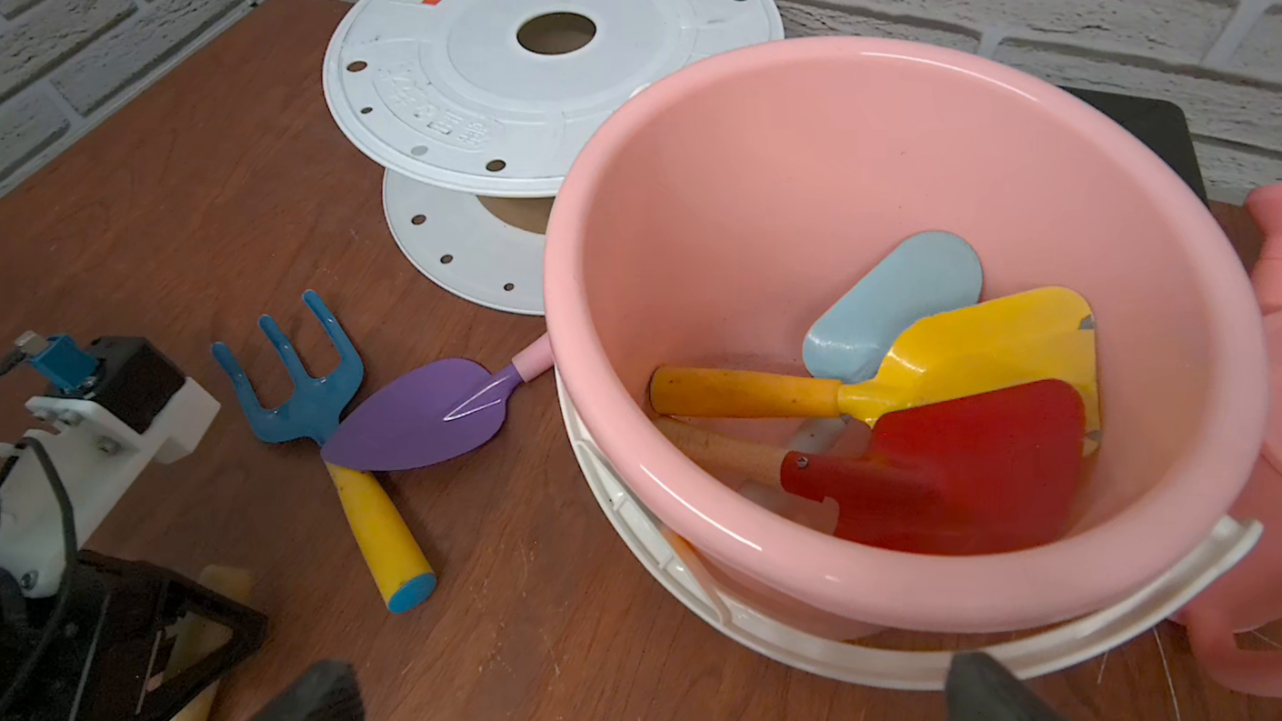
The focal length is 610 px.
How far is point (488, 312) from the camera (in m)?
0.415
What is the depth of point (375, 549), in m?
0.314
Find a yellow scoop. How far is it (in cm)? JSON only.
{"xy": [1026, 337], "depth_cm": 24.0}
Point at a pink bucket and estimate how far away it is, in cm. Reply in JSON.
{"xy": [766, 170], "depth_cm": 28.8}
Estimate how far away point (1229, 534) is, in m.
0.150
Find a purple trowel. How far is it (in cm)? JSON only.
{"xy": [438, 413], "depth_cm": 36.8}
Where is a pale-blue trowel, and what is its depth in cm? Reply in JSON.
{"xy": [923, 280], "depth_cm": 29.4}
